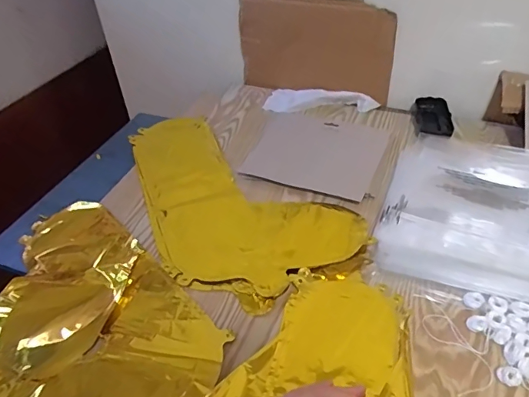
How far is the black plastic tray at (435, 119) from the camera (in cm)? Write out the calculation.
Opposite edges: (413, 115), (451, 115)
Real size: about 6.4 cm
Apparent size = 451 - 413 = 38 px
Focal length: about 450 px
Distance from the camera = focal length * real size / apparent size = 450 * 6.4 / 38 = 75.8 cm
